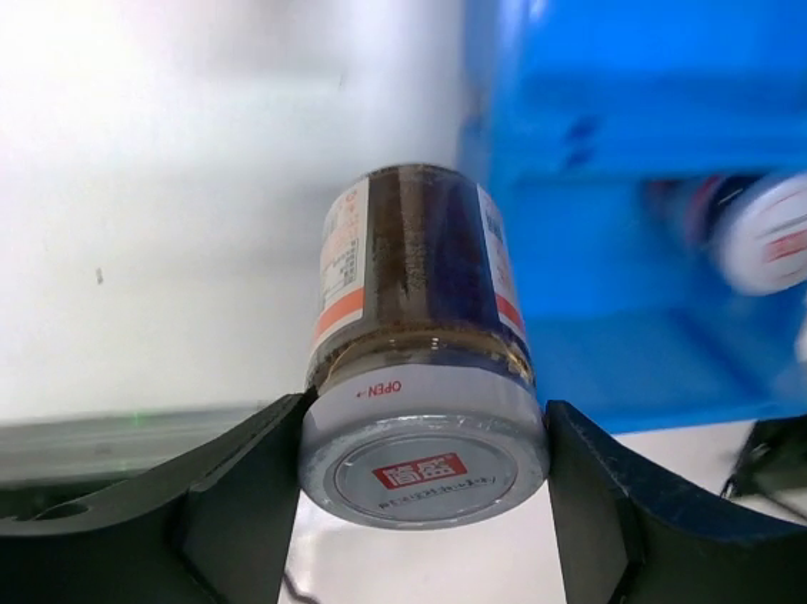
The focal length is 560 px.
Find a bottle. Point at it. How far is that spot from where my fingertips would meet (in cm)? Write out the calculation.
Where the fingertips would meet: at (426, 411), depth ~ 14.9 cm
Bottle: at (423, 436), depth ~ 11.9 cm
Ahead = object depth - fingertip depth = 11.9 - 14.9 = -3.0 cm
Right of the fingertips ~ 0.1 cm
Down from the fingertips ~ 0.2 cm
Distance = sqrt(ahead**2 + right**2 + down**2) = sqrt((-3.0)**2 + 0.1**2 + 0.2**2) = 3.0 cm
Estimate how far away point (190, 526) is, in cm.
8.1
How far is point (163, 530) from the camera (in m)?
0.07
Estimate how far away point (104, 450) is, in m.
0.38
